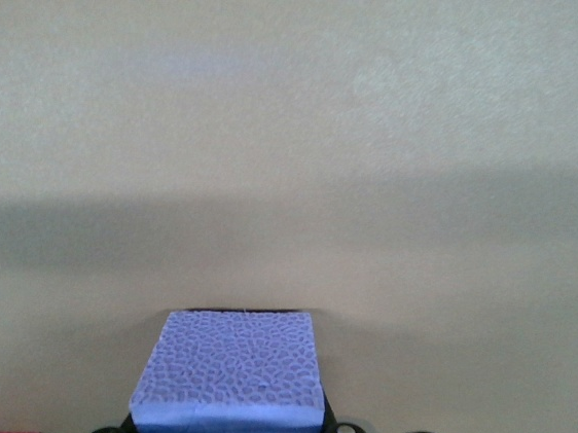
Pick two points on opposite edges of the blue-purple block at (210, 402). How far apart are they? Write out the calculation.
True size ≈ 5.8 cm
Edge pixels: (131, 402), (323, 402)
Apparent size = 323 − 131 = 192 px
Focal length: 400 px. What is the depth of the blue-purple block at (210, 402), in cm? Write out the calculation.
Depth = focal length × true size / apparent size = 400 × 5.8 / 192 = 12.1 cm
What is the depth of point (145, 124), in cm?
15.8
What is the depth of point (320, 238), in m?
0.168
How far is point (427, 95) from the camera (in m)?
0.155
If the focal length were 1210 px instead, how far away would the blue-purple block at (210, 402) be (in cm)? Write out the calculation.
Depth = focal length × true size / apparent size = 1210 × 5.8 / 192 = 36.6 cm
